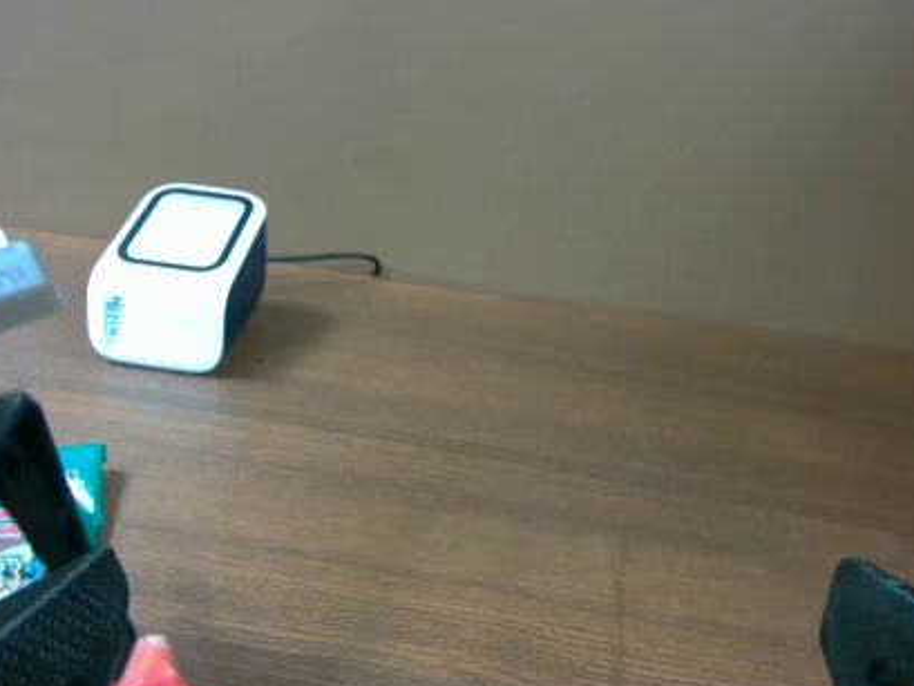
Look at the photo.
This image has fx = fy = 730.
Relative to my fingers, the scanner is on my left.
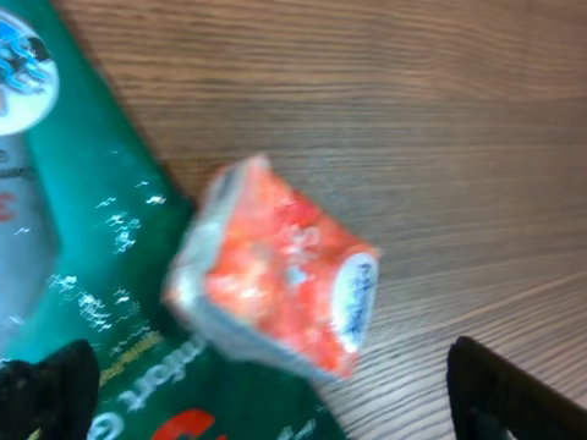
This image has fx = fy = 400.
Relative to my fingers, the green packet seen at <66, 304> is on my left.
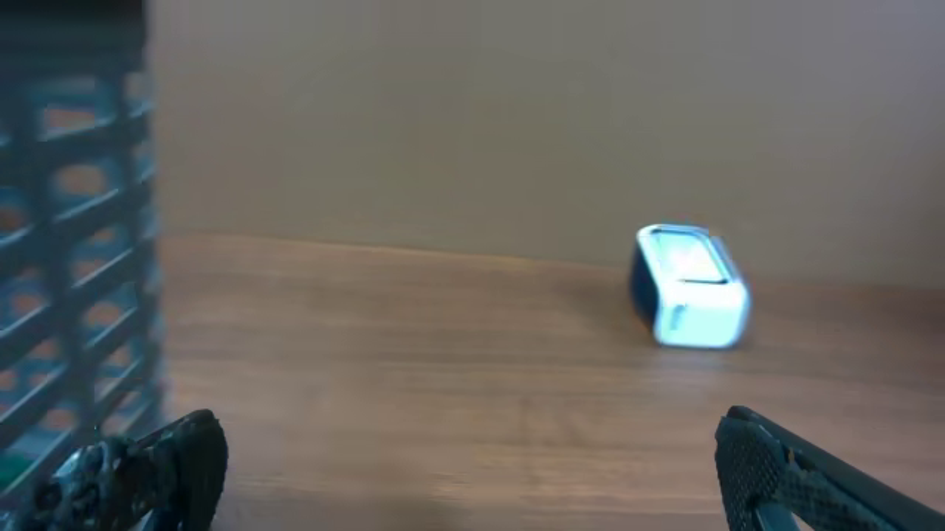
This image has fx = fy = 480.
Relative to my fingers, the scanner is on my right.
